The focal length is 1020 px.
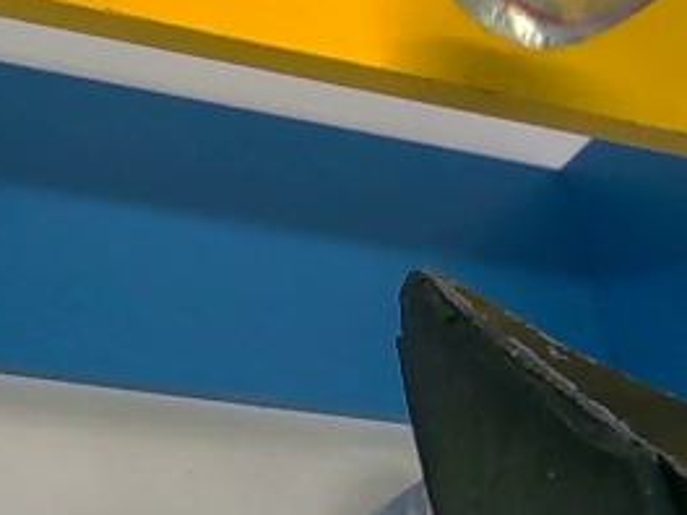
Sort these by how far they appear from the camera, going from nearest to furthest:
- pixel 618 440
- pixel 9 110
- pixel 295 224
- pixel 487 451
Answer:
pixel 618 440 < pixel 487 451 < pixel 9 110 < pixel 295 224

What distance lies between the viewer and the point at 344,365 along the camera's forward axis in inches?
23.69

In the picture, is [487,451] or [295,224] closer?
[487,451]

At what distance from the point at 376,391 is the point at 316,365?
1.48 inches

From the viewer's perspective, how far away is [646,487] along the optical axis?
84 millimetres

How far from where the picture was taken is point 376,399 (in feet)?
1.97

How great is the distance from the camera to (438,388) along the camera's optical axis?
13.7 centimetres

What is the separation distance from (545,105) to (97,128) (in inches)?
12.78

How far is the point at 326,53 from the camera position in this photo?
33.3 cm

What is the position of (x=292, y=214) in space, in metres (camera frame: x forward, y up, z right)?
(0.639, 0.027, -0.032)

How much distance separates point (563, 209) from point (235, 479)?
323mm

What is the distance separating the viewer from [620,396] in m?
0.10

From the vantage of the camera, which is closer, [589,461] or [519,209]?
[589,461]

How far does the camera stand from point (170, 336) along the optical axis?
56.1cm

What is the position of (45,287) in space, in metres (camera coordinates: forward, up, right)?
(0.540, -0.017, -0.161)

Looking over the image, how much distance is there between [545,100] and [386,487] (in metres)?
0.28

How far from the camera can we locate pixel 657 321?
655mm

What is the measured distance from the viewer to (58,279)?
0.55 metres

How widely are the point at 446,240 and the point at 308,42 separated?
36.3 cm

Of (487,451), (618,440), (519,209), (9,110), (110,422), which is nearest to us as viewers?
(618,440)

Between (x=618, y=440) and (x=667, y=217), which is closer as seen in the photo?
(x=618, y=440)

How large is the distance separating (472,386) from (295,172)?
1.769ft

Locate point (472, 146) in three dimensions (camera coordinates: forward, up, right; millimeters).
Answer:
(743, 79, 88)
